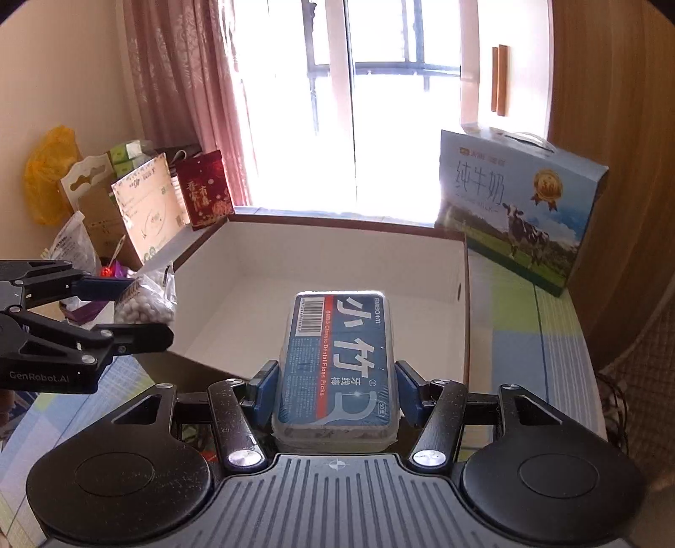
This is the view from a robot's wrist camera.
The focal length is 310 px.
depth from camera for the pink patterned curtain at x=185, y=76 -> Approximately 119.1cm
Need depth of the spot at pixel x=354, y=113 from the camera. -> Approximately 141.2cm
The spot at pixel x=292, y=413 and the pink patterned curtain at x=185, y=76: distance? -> Approximately 174.9cm
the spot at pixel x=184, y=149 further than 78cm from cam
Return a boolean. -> True
